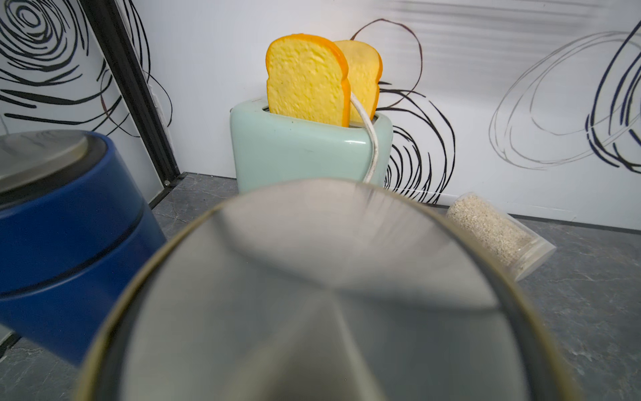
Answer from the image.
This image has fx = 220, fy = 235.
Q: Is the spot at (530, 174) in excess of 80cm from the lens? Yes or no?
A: no
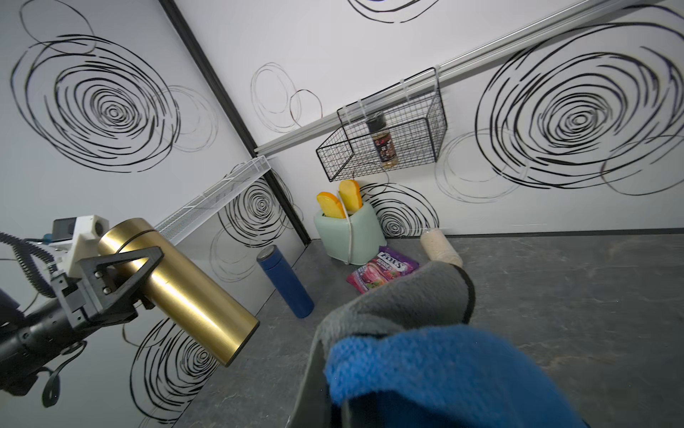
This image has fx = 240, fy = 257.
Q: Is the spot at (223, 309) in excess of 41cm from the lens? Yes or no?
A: no
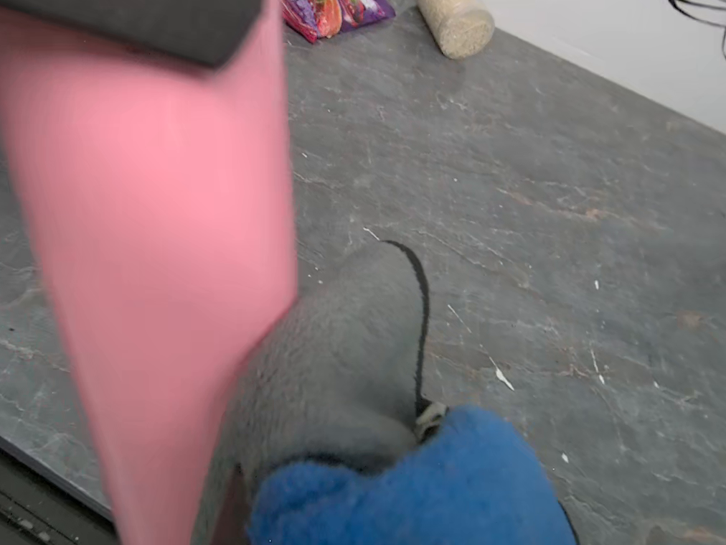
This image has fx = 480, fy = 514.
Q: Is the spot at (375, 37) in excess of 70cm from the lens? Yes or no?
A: no
